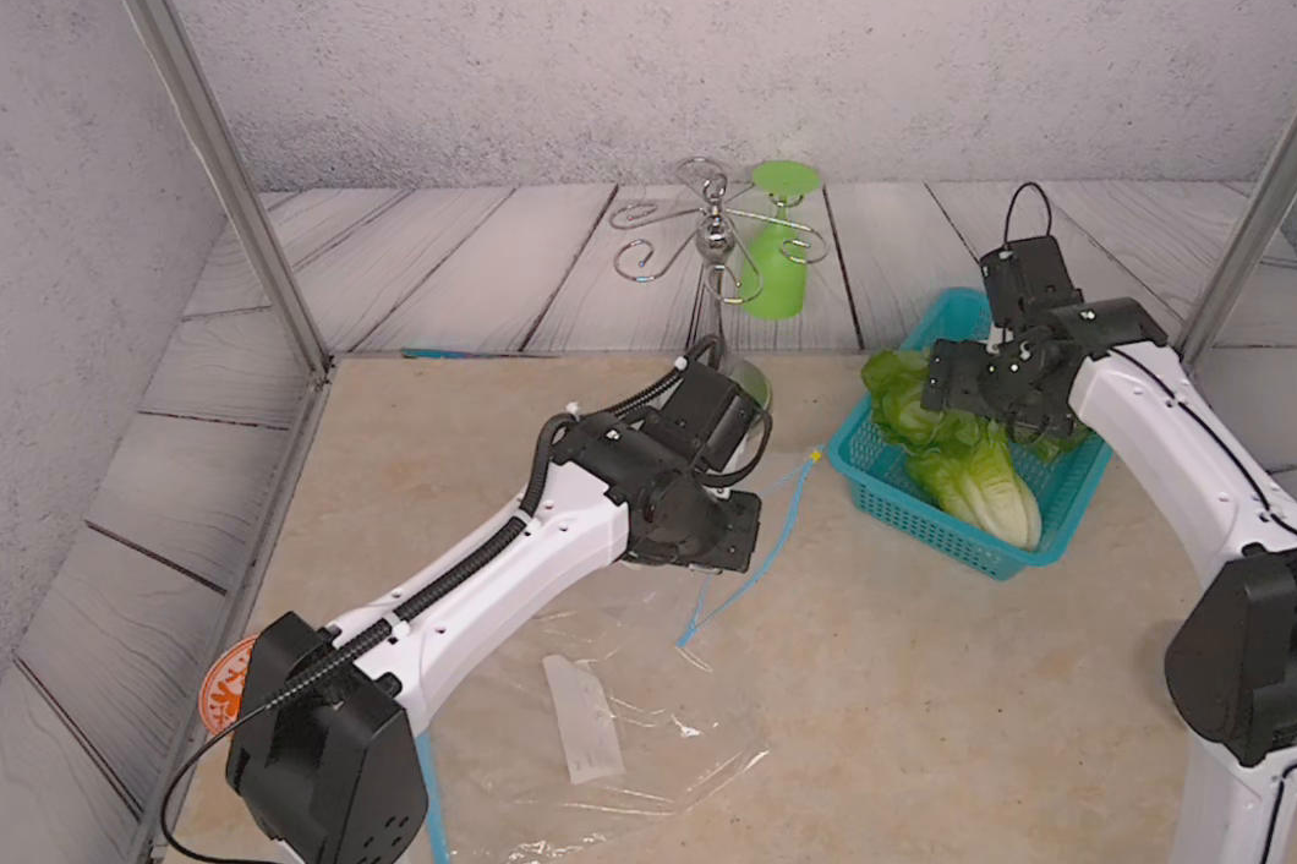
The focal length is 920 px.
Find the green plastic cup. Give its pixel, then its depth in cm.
(773, 267), 108.3 cm
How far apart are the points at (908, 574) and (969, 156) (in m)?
0.48
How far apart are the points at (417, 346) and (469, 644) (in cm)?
85.7
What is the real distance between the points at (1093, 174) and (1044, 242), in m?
0.42
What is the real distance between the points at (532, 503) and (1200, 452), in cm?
41.2
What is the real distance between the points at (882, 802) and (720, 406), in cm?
44.9
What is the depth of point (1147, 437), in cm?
59.3
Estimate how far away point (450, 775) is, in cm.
86.7
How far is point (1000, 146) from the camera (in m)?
1.05
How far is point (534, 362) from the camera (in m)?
1.25
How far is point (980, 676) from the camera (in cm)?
94.2
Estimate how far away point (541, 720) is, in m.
0.91
